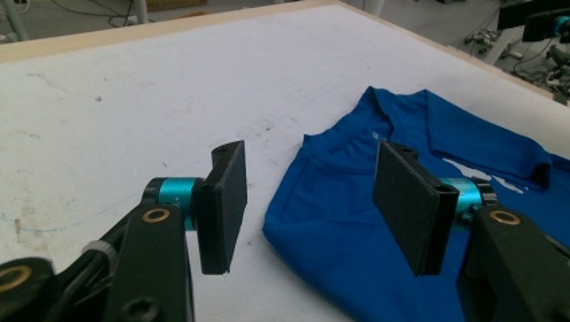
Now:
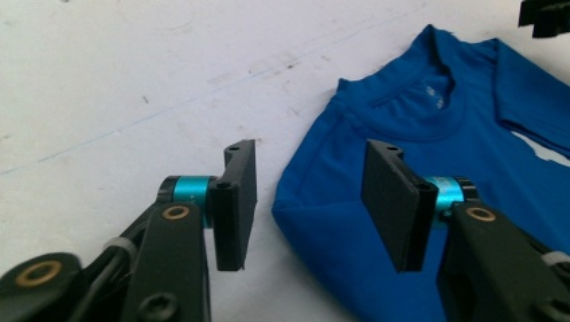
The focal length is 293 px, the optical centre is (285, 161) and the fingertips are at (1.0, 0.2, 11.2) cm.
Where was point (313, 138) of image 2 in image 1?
[289, 179]
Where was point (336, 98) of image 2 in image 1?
[302, 149]
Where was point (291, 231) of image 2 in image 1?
[280, 245]
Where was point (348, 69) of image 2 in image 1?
[312, 125]
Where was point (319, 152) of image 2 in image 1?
[294, 188]
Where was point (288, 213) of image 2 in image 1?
[276, 231]
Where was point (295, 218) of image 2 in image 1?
[282, 234]
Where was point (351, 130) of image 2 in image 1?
[316, 171]
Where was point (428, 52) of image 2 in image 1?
[372, 106]
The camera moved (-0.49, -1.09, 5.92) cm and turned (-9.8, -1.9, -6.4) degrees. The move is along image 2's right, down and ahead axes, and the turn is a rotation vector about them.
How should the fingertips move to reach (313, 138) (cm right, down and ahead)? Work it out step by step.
Match in image 1: (289, 179)
Lens distortion: small, but the point shifts too little to triangulate reliably
Depth ≈ 16.2 cm
Right of the camera = (x − centre x) × depth / focal length = (313 − 285) × 16.2 / 293 = 1.5 cm
Down from the camera = (y − centre y) × depth / focal length = (138 − 161) × 16.2 / 293 = -1.3 cm
From the fingertips = (right, down, depth) − fingertips = (1.5, -1.3, 16.2) − (1.0, 0.2, 11.2) = (0.5, -1.5, 5.0) cm
Between the fingers? no
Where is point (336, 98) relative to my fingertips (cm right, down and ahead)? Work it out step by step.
Match in image 1: (302, 149)
Lens distortion: small
Corrected for the turn = (302, 149) rotated by (9.8, 1.9, 6.4) degrees = (316, 101)
Disparity in x = 316 − 336 = -20 px
Pixels from centre = 316 − 285 = 31 px
Depth = (focal length × move right − pixels from centre × move ahead) / disparity = (293 × (-0.49) − 31 × 5.92) / (-20) = (-143.57 − 183.52) / (-20) = -327.09 / (-20) = 16.4 cm
Right of the camera = (x − centre x) × depth / focal length = (336 − 285) × 16.4 / 293 = 2.9 cm
Down from the camera = (y − centre y) × depth / focal length = (98 − 161) × 16.4 / 293 = -3.5 cm
From the fingertips = (right, down, depth) − fingertips = (2.9, -3.5, 16.4) − (1.0, 0.2, 11.2) = (1.9, -3.7, 5.2) cm
Between the fingers? no
